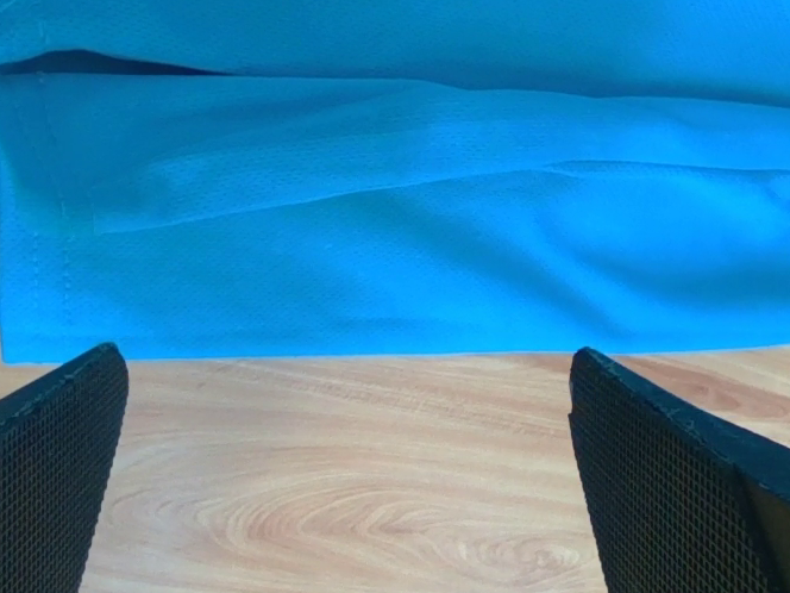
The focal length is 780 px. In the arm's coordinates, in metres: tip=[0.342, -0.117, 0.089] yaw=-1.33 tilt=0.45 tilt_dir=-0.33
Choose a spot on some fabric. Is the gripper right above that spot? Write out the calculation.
Fabric: pixel (426, 87)
Where the gripper would land: (281, 211)
Gap right in the picture ~ 0.041 m
Gap up in the picture ~ 0.030 m
Picture right, in the arm's axes = (cos(yaw), sin(yaw)) = (cos(-1.33), sin(-1.33)) = (0.238, -0.971)
Picture up, in the arm's axes = (-sin(yaw), cos(yaw)) = (0.971, 0.238)
Move = gap right * picture right + gap up * picture up = 0.041 * (0.238, -0.971) + 0.030 * (0.971, 0.238) = (0.039, -0.033) m
Goal = tip + move = (0.342, -0.117) + (0.039, -0.033) = (0.381, -0.150) m
Distance to move = sqrt(0.039**2 + (-0.033)**2) = 0.051 m
Lined up (within 0.02 m)? 0.051 >= 0.02, so no
